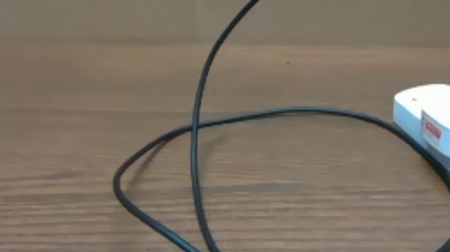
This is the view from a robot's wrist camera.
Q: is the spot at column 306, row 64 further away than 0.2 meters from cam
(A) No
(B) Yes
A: B
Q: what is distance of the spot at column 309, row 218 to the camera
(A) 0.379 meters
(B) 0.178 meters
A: A
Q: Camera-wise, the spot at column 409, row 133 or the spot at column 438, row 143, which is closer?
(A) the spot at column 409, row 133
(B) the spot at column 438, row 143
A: B
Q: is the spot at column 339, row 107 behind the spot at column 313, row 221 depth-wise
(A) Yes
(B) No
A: A
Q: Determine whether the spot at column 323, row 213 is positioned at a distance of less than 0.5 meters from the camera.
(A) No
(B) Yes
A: B
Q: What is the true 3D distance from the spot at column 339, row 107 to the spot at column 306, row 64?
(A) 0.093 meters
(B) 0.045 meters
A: A
